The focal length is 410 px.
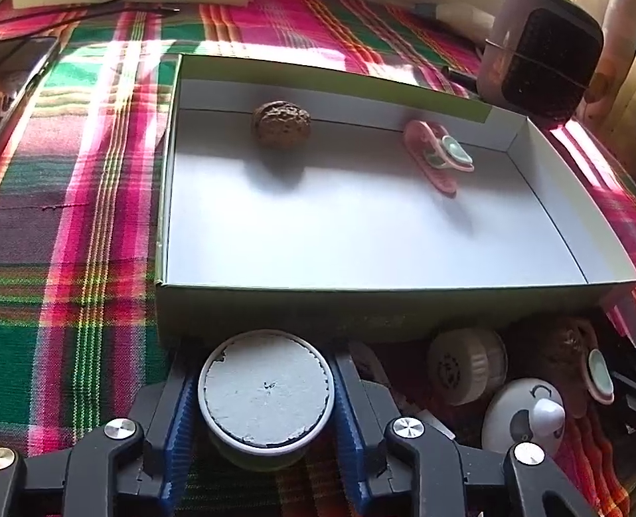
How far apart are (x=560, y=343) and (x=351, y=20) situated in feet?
1.358

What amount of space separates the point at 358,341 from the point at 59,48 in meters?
0.271

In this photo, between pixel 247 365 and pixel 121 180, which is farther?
pixel 121 180

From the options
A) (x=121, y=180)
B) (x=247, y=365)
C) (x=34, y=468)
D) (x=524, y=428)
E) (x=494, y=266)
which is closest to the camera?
(x=34, y=468)

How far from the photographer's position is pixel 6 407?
95 millimetres

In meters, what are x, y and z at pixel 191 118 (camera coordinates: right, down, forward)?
(-0.066, -0.075, 0.203)

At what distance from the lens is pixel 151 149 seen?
185 mm

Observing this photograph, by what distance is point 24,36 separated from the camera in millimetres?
205

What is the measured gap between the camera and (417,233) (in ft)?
0.641

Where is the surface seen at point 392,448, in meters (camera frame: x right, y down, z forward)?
(0.016, 0.040, 0.079)

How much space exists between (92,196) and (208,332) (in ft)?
0.292

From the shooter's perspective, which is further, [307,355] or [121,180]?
[121,180]

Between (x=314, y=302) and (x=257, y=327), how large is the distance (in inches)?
0.81

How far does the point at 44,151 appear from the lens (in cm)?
16.5

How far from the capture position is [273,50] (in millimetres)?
292

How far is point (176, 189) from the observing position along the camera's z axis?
168 mm

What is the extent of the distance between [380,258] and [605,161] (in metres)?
0.399

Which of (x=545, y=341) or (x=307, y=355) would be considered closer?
(x=307, y=355)

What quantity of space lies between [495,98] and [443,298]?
0.289 metres

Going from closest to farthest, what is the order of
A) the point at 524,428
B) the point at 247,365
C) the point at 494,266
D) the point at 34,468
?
the point at 34,468 → the point at 247,365 → the point at 524,428 → the point at 494,266

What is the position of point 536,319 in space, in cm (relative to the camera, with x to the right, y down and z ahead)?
(9.3, 2.6, 15.4)

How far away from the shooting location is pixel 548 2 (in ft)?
0.852

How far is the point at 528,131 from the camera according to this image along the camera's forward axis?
25.9 centimetres
